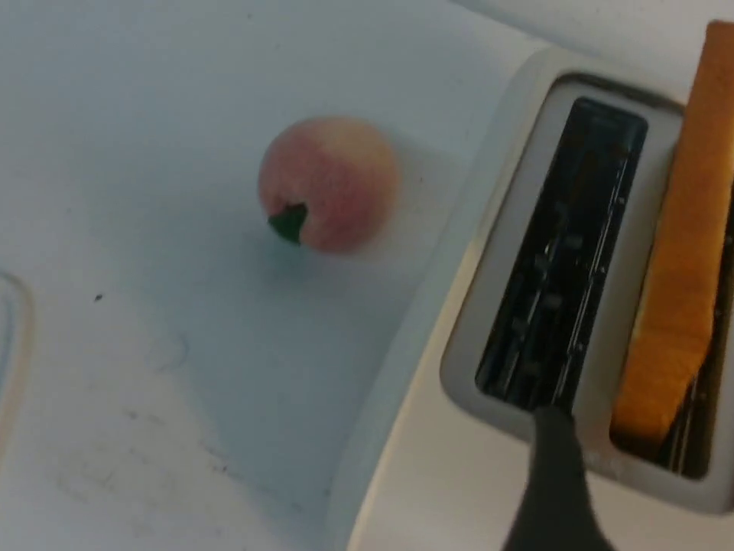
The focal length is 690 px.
Depth estimate for the upright golden toast slice at (688, 230), please.
Answer: about 186 mm
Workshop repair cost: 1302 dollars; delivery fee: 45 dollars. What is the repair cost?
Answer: 1302 dollars
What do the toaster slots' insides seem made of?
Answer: They seem to be made of metal.
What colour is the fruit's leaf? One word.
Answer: Green
Would the spot at (157, 233) be more than 700 mm from the camera in this shot?
Answer: no
Is the gap between the camera and the spot at (290, 70) smaller than 1000 mm?
Answer: yes
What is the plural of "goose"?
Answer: It's "geese".
I'd like to know the distance between the spot at (603, 77) and the upright golden toast slice at (688, 230).
Answer: about 118 mm
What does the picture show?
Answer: A peach lies on a white surface beside a toaster with a slice of bread standing in one slot.
